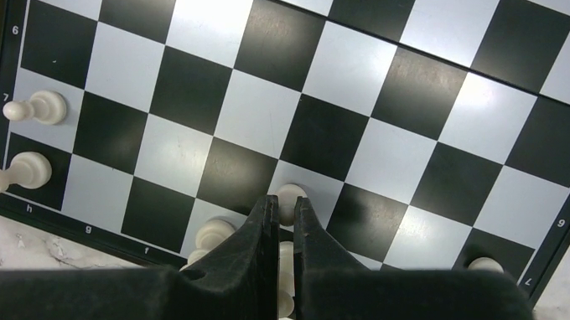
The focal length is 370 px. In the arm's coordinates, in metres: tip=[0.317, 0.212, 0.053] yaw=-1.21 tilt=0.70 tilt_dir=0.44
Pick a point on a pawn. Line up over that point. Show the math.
Pawn: at (46, 108)
Spot straight below the gripper: (292, 192)
Error right in the image ≈ -0.110 m
Error up in the image ≈ 0.040 m
Image right, in the arm's axes = (cos(yaw), sin(yaw)) = (cos(-1.21), sin(-1.21)) = (0.353, -0.936)
Image up, in the arm's axes = (-sin(yaw), cos(yaw)) = (0.936, 0.353)
Move = error right × image right + error up × image up = -0.110 × (0.353, -0.936) + 0.040 × (0.936, 0.353) = (-0.001, 0.117) m
New position = tip + move = (0.317, 0.212) + (-0.001, 0.117) = (0.316, 0.329) m
Length of the move = √((-0.001)² + 0.117²) = 0.117 m
Lined up to begin with (within 0.02 m)? 0.117 ≥ 0.02, so no
